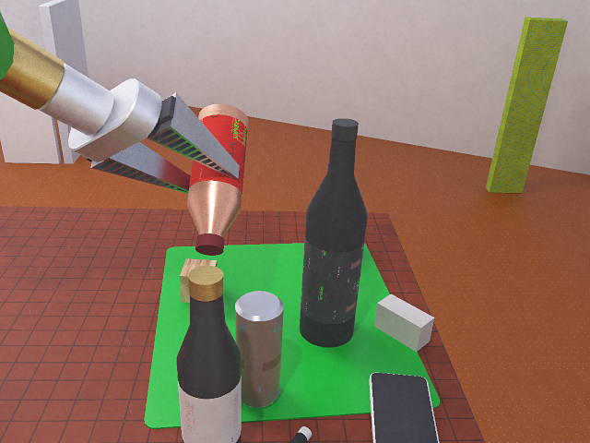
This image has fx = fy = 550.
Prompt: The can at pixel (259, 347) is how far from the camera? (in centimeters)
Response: 59.7 cm

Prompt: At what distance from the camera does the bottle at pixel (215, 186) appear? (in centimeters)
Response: 59.1 cm

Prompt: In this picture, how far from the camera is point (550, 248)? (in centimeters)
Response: 243.9 cm

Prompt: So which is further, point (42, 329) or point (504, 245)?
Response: point (504, 245)

